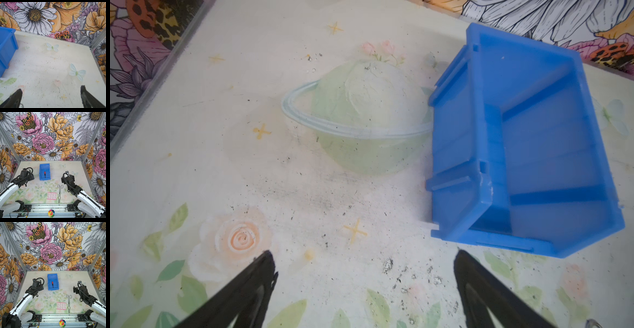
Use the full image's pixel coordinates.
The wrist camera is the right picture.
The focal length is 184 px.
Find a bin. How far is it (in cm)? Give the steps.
Location: (464, 142)
Edge pixels: (523, 252), (531, 40)
Size in pixels = √((531 − 523)² + (252 − 40)²) = 212 px
True size ≈ 24.1 cm
Depth = focal length × true size / size in pixels = 184 × 24.1 / 212 = 20.9 cm
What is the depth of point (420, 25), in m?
0.365
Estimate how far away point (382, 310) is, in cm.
22.5
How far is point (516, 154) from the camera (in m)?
0.286
